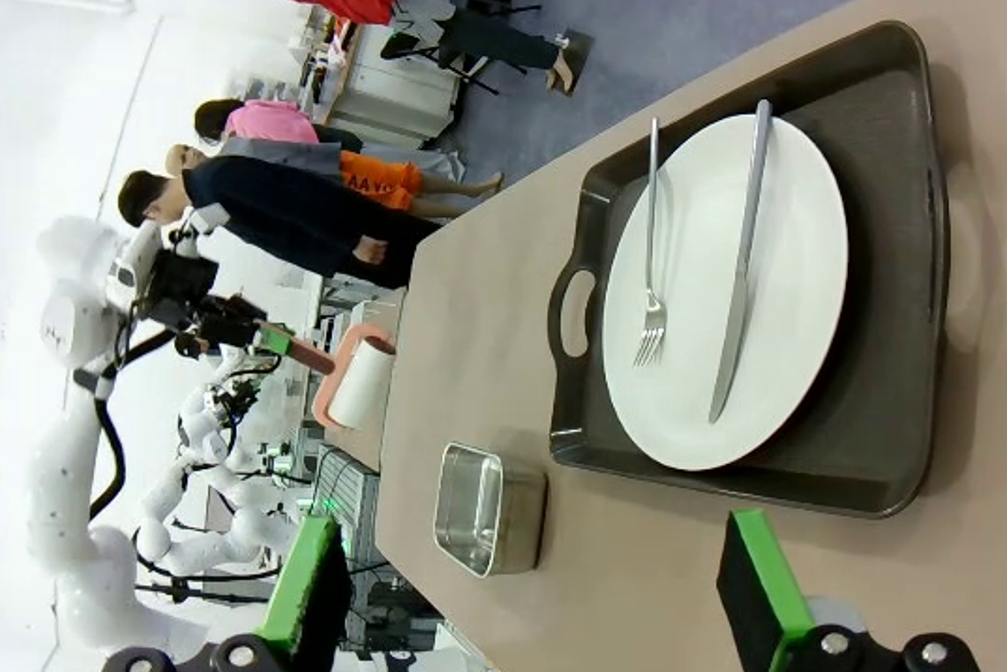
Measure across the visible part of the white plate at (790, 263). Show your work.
Real size ~ 25.6 cm
Opposite edges: (667, 466), (782, 120)
Apparent size = sqrt((782 - 667)**2 + (466 - 120)**2) = 365 px
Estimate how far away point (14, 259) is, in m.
3.582
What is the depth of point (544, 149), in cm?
297.1
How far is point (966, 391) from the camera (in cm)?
30.5
